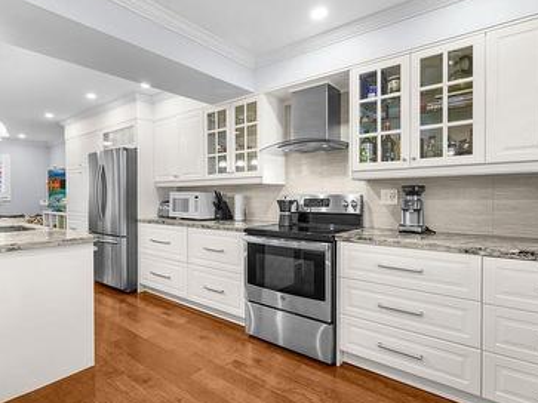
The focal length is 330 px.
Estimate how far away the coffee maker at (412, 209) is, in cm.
231.8
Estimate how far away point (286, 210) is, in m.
2.944
